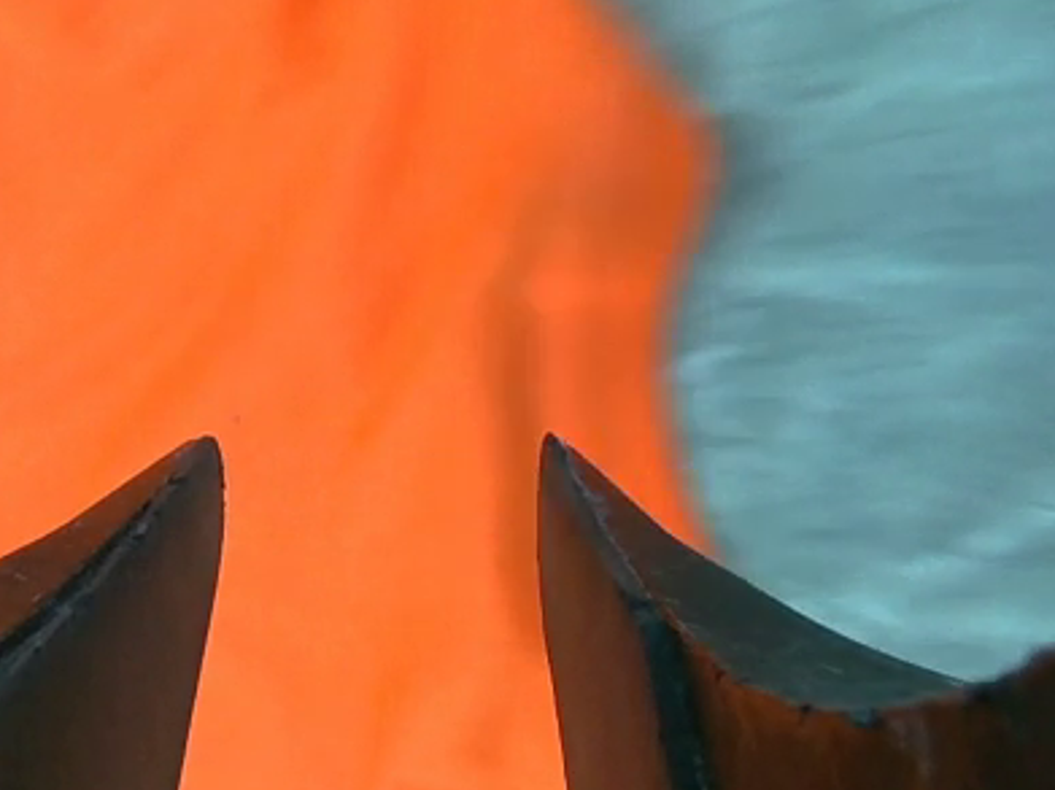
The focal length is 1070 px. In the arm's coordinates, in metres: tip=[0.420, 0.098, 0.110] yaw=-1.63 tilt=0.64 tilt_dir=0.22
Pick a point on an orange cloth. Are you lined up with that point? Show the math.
Orange cloth: pixel (52, 84)
Where the gripper would land if it went straight down: (480, 303)
Offset right in the image: about -0.100 m
Offset up in the image: about 0.048 m
Image right, in the arm's axes = (cos(yaw), sin(yaw)) = (cos(-1.63), sin(-1.63)) = (-0.059, -0.998)
Image up, in the arm's axes = (-sin(yaw), cos(yaw)) = (0.998, -0.059)
Move = offset right * image right + offset up * image up = -0.100 * (-0.059, -0.998) + 0.048 * (0.998, -0.059) = (0.054, 0.097) m
New position = tip + move = (0.420, 0.098) + (0.054, 0.097) = (0.474, 0.195) m
Length of the move = sqrt(0.054^2 + 0.097^2) = 0.111 m
Lined up (within 0.02 m)? 0.111 >= 0.02, so no
